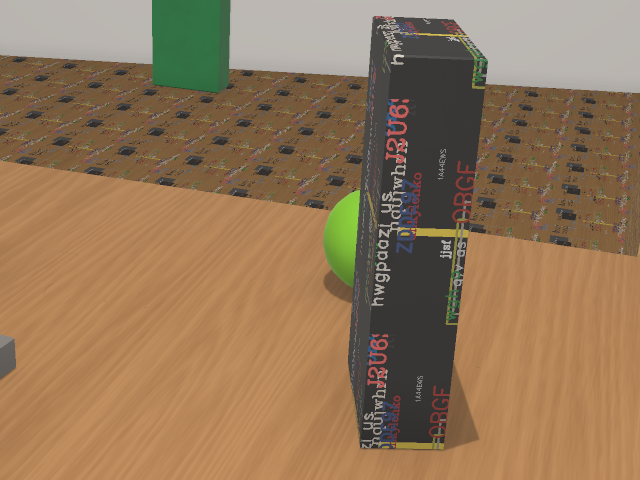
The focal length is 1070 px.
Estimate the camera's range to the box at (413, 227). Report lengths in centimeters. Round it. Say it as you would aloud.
Forty-four centimetres.

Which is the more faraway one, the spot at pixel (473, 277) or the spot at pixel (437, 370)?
The spot at pixel (473, 277).

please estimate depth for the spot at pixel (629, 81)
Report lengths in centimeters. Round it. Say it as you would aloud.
Three hundred seventy-two centimetres.

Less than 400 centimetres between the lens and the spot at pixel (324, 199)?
Yes.

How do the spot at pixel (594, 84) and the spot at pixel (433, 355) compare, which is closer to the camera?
The spot at pixel (433, 355).

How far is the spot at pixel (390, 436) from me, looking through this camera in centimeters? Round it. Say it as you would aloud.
Forty-eight centimetres.

